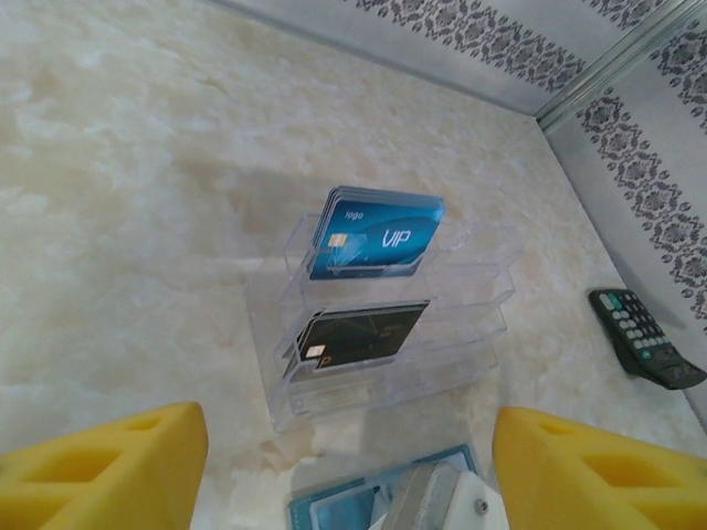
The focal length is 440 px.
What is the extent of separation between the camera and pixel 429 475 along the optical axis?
177 mm

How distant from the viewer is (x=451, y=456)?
33.5 cm

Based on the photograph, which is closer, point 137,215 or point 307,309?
point 307,309

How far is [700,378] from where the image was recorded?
0.534 meters

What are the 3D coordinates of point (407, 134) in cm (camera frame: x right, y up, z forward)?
(7.3, 16.1, 51.8)

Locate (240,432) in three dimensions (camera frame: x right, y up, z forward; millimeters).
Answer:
(-64, -99, 263)

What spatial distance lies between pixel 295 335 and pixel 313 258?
0.150 ft

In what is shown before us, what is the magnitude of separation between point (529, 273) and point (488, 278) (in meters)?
0.084

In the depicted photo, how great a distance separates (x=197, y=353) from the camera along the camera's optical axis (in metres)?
0.271

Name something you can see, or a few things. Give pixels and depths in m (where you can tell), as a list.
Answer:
- clear plastic stand (464,320)
- blue card (381,232): 0.262 m
- black card (359,332): 0.269 m

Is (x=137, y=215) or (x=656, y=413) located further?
(x=656, y=413)

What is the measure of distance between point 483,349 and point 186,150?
0.316 m

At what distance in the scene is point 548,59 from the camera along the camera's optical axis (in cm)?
70.0

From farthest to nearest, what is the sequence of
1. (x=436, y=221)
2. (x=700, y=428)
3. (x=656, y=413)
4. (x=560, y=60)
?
1. (x=560, y=60)
2. (x=700, y=428)
3. (x=656, y=413)
4. (x=436, y=221)

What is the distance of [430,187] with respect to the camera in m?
0.493

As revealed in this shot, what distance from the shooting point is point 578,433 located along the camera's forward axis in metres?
0.077

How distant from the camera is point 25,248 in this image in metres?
0.247

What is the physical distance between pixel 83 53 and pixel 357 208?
262 mm
